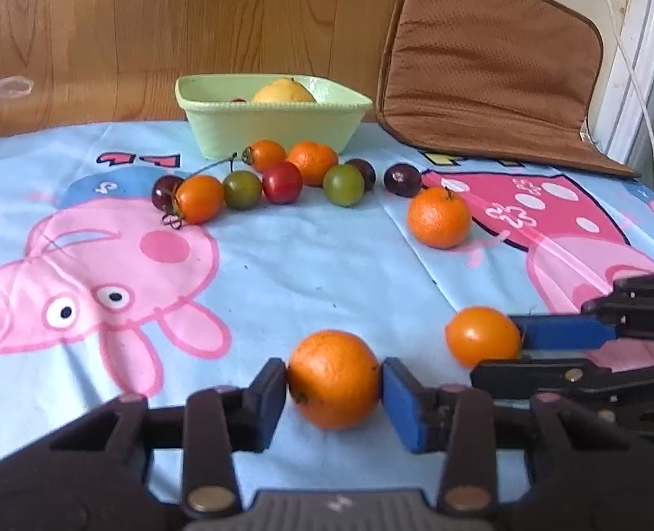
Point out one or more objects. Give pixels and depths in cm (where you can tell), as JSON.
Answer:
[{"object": "Peppa Pig tablecloth", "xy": [329, 270], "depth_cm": 24.2}, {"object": "green bowl", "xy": [218, 127], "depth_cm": 33.2}, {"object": "brown cushion", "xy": [492, 66], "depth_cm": 52.8}, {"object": "small orange mandarin", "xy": [335, 379], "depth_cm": 14.0}, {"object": "yellow fruit", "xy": [283, 92]}]

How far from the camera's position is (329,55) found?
19.87 inches

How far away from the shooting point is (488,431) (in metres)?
0.08

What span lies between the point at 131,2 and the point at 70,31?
85mm

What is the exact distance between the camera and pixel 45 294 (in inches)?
7.66

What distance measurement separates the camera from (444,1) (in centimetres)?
46.6

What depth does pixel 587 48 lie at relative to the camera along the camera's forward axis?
53.9 cm

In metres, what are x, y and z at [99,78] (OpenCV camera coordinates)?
(-0.283, -0.230, 0.448)

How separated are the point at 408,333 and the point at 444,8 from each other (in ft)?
1.51

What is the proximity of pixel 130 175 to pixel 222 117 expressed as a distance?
3.44 inches

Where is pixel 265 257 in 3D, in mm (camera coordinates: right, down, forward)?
(-35, -4, 245)

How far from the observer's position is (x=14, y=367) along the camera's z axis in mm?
156

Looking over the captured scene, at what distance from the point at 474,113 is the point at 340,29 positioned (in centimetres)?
21.7

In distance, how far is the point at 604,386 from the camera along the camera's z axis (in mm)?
124

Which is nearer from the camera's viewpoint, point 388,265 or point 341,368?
point 341,368

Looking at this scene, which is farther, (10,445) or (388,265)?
(388,265)

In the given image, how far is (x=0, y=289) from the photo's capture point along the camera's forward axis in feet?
0.63

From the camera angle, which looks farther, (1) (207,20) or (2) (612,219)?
(1) (207,20)
